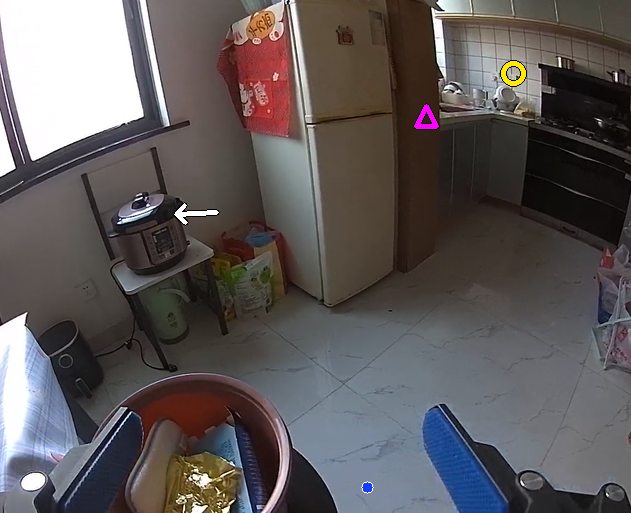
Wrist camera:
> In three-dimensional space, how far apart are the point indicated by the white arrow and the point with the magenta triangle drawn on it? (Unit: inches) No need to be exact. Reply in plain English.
A string stretched from the point indicated by the white arrow to the point with the magenta triangle drawn on it would measure 50in.
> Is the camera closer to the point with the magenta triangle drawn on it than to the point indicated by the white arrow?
no
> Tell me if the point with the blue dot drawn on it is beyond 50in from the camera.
no
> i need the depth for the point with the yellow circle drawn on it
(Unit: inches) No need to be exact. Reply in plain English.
Looking through the camera, the point with the yellow circle drawn on it is about 100in away.
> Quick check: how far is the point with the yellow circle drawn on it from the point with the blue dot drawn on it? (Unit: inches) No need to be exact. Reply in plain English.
The point with the yellow circle drawn on it and the point with the blue dot drawn on it are 134in apart.
